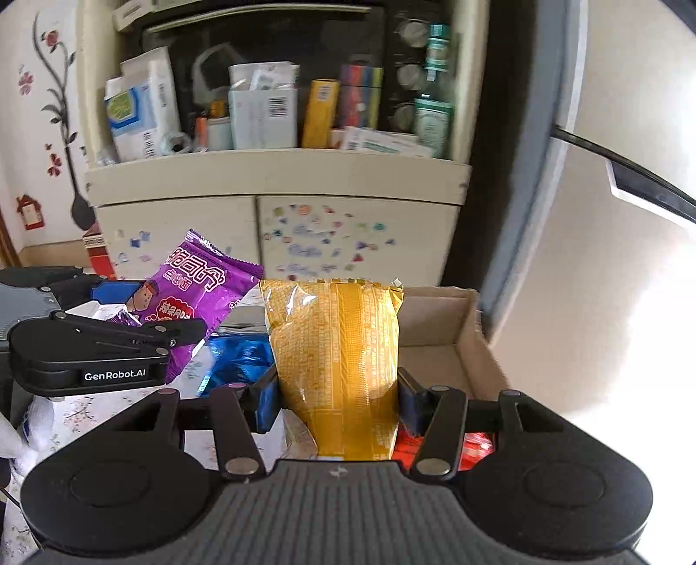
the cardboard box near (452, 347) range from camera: 367 mm
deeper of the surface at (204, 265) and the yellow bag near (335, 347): The surface at (204, 265)
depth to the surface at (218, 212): 395 mm
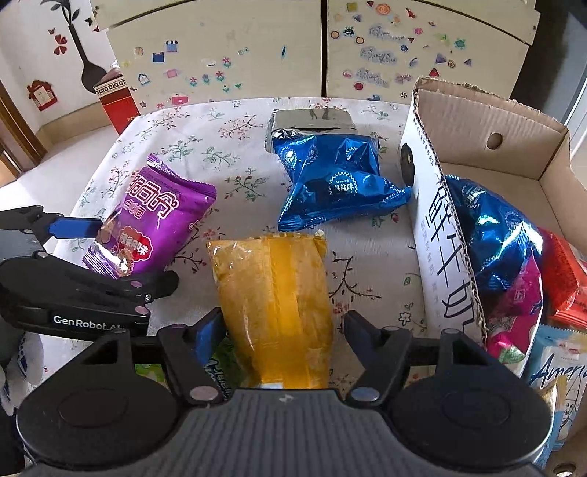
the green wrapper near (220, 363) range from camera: 145 mm
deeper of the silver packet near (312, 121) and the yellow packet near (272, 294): The silver packet
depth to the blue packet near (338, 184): 169 mm
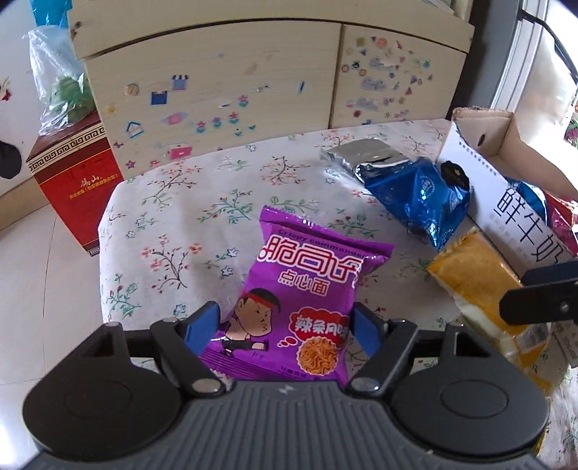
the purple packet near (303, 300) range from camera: 137 mm
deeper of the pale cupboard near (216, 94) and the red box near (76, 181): The red box
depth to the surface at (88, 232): 466 mm
